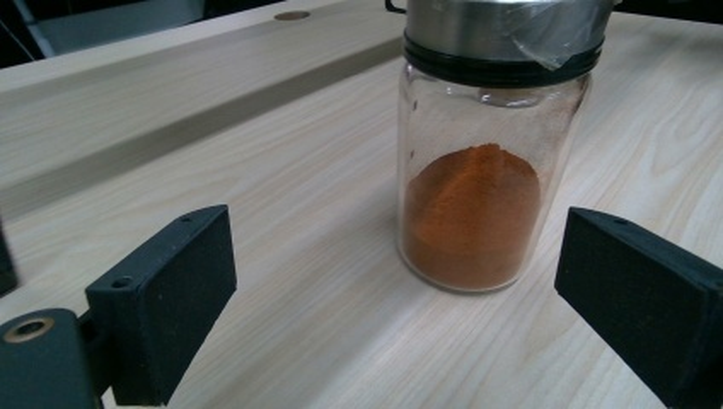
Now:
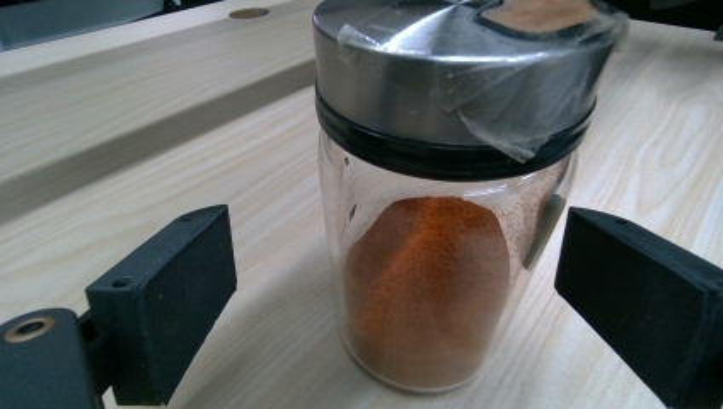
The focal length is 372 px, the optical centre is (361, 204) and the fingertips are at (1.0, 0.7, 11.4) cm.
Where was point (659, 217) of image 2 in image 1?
[671, 177]
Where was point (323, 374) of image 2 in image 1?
[386, 281]
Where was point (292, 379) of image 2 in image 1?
[361, 284]
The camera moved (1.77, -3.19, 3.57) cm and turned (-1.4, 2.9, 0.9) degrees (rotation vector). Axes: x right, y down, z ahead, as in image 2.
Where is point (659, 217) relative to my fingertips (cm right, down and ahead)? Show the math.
Match in image 1: (671, 177)
Lens distortion: small
Without the rotation = (671, 177) rotated by (1.4, -2.9, -0.9) degrees = (640, 165)
Shift in y = 165 - 217 = -52 px
Pixels from centre = 165 - 204 = -39 px
Depth = (focal length * move down - pixels from centre * move ahead) / shift = (372 * (-3.19) - (-39) * 3.57) / (-52) = (-1186.68 - (-139.23)) / (-52) = -1047.45 / (-52) = 20.1 cm
Right of the camera ≈ 16.3 cm
Down from the camera ≈ 0.7 cm
Offset = (right, down, depth) - fingertips = (16.3, 0.7, 20.1) - (1.0, 0.7, 11.4) = (15.3, 0.0, 8.7) cm
Between the fingers? no
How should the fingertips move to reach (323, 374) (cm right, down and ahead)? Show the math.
Match in image 1: (386, 281)
Lens distortion: small
Without the rotation = (386, 281) rotated by (1.4, -2.9, -0.9) degrees = (368, 271)
Shift in y = 271 - 374 = -103 px
Pixels from centre = 271 - 204 = 67 px
Depth = (focal length * move down - pixels from centre * move ahead) / shift = (372 * (-3.19) - 67 * 3.57) / (-103) = (-1186.68 - 239.19) / (-103) = -1425.87 / (-103) = 13.8 cm
Right of the camera = (x - centre x) * depth / focal length = (323 - 361) * 13.8 / 372 = -1.4 cm
Down from the camera = (y - centre y) * depth / focal length = (374 - 204) * 13.8 / 372 = 6.3 cm
Offset = (right, down, depth) - fingertips = (-1.4, 6.3, 13.8) - (1.0, 0.7, 11.4) = (-2.4, 5.6, 2.4) cm
Between the fingers? no
